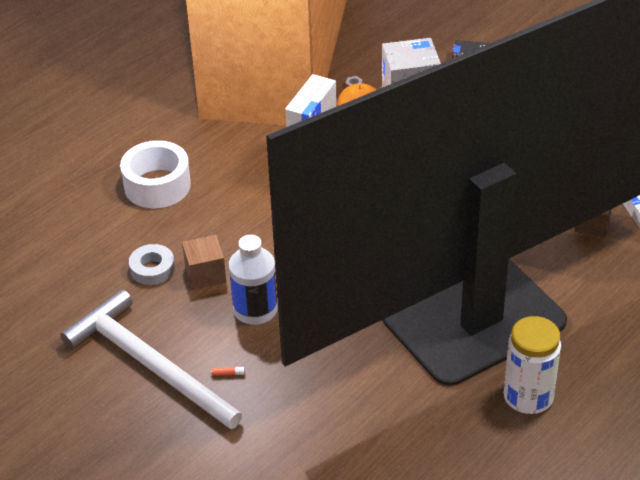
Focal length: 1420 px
[request] If I drew a straight line from the monitor at <455, 190> to the surface at <457, 91>, how long would it be?
(1) 0.08 meters
(2) 0.16 meters
(3) 0.02 meters
(4) 0.04 meters
[reply] 2
[request] If I drew a straight line from the block at <204, 262> to the jar at <532, 365>, how long would it be?
(1) 0.74 meters
(2) 0.50 meters
[reply] 2
[request] If I drew a straight line from the surface at <286, 190> to the hammer at <147, 356>, how long would it be?
(1) 0.77 meters
(2) 0.42 meters
[reply] 2
[request] If I drew a straight line from the surface at <386, 104> to the surface at <311, 62>, how long would it be?
(1) 0.62 meters
(2) 1.01 meters
[reply] 1
[request] If I drew a straight line from the surface at <146, 278> to the surface at <236, 31>, how long would it be?
(1) 0.88 meters
(2) 0.20 meters
(3) 0.10 meters
(4) 0.42 meters
[reply] 4
[request] I'd like the distance from the camera to the jar at <532, 365>.
(1) 3.98 meters
(2) 1.79 meters
(3) 2.67 meters
[reply] 2
[request] Could you figure out which of the monitor at <455, 190> and the surface at <311, 62> is farther away?
(1) the monitor at <455, 190>
(2) the surface at <311, 62>
[reply] 2
